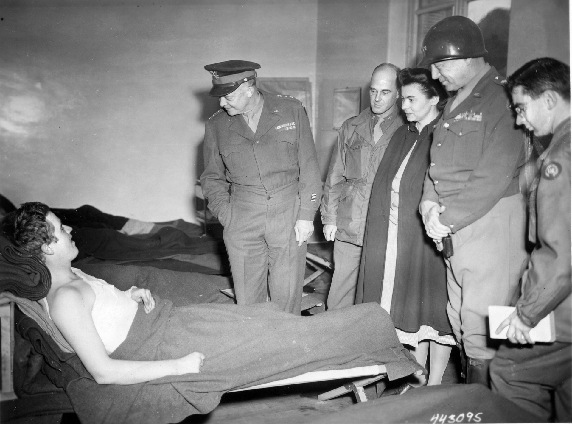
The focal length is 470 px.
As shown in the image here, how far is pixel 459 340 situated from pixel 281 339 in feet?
2.98

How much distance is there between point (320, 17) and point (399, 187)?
415cm

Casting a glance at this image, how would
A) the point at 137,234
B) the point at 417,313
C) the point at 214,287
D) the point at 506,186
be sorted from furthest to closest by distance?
the point at 137,234 → the point at 214,287 → the point at 417,313 → the point at 506,186

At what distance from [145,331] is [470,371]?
60.2 inches

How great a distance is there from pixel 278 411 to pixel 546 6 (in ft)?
8.81

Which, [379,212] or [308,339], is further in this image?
[379,212]

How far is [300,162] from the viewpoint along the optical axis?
9.62 ft

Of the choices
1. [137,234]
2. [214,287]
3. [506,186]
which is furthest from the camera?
[137,234]

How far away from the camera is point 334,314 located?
2188mm

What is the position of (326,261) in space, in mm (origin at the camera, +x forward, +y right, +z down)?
(4012, 349, 424)

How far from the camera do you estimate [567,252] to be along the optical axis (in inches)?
64.9

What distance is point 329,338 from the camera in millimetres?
2131

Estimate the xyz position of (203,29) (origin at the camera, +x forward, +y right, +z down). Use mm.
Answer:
(6078, -1080, -2379)

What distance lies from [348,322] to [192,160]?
457 centimetres

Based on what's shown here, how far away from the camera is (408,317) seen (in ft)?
8.47

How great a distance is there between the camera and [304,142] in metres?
2.91

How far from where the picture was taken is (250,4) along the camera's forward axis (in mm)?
5977

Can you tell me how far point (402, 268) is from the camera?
8.51ft

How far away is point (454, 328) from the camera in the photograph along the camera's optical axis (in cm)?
232

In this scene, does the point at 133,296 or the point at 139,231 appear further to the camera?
the point at 139,231

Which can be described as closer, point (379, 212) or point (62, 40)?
point (379, 212)

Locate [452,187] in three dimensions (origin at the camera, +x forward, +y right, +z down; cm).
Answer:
(221, 79, -12)

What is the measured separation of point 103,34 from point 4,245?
4797 mm
